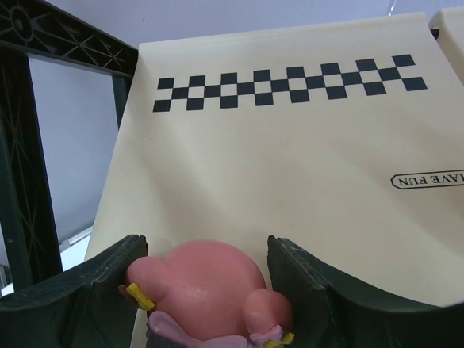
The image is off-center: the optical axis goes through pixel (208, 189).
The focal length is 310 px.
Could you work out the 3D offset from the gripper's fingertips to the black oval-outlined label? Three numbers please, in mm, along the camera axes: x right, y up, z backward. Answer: (129, 24, -16)
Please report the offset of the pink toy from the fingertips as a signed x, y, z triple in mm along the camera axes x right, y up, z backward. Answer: (2, -17, 47)
